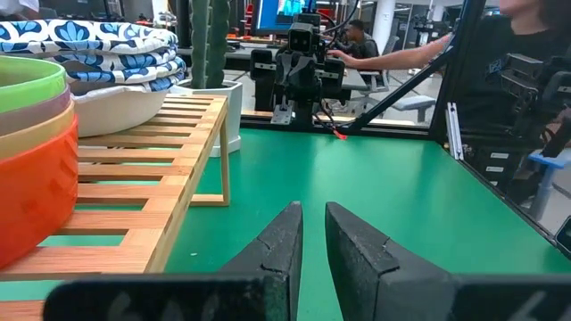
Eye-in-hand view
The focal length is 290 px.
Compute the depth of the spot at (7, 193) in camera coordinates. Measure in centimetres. 10.4 centimetres or so.
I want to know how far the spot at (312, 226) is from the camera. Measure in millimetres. 417 millimetres from the camera.
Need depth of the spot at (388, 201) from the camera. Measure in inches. Roughly 19.3 inches from the viewpoint.
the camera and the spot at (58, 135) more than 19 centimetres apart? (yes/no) No.
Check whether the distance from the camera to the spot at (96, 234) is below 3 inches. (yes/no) No.
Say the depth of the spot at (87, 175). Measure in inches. Its depth is about 7.2 inches.
